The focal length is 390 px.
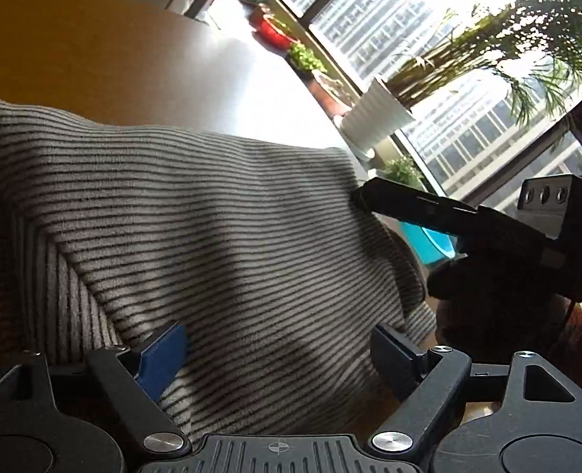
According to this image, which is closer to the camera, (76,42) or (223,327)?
(223,327)

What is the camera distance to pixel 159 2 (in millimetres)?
785

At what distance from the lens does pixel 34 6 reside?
241 mm

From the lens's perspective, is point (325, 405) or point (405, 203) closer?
point (325, 405)

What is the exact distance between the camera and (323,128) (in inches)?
19.61

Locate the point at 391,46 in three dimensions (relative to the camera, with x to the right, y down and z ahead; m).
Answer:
(0.719, -1.343, 2.468)

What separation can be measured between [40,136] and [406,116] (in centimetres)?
209.9

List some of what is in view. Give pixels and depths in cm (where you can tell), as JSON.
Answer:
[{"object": "wooden table", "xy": [16, 49], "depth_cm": 20.4}, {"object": "black-and-white striped garment", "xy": [224, 246]}, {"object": "potted palm", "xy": [385, 111], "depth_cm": 199.9}]

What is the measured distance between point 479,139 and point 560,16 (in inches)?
35.67

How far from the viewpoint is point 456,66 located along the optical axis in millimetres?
1790

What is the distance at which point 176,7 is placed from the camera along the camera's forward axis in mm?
837

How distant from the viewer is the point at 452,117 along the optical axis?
2.134 metres

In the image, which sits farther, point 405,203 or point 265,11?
point 265,11

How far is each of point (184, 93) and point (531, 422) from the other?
33.6 centimetres

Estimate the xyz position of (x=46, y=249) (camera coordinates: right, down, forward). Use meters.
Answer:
(-0.079, 0.004, 0.108)

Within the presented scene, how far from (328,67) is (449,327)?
9.062 ft

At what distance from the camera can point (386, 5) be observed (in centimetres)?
245.0

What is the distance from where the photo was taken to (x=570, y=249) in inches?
8.68
